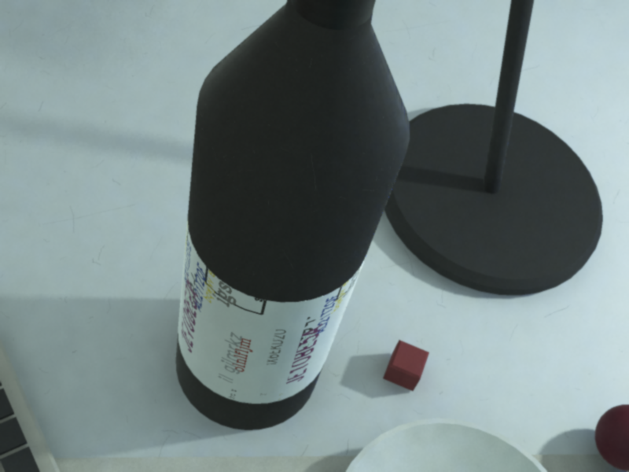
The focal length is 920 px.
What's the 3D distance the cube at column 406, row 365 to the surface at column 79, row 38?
~35.0 cm
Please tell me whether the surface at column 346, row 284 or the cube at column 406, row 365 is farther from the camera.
The cube at column 406, row 365 is more distant.
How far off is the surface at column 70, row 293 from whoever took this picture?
Around 57.3 cm.
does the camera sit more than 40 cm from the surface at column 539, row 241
yes
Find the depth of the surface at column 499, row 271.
I'd say 61.3 cm.
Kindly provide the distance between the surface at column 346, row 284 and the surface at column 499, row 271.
Roughly 21.4 cm.
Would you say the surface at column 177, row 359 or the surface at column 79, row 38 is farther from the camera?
The surface at column 79, row 38 is the more distant one.
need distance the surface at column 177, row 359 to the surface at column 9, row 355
Around 10.0 cm, point to point.
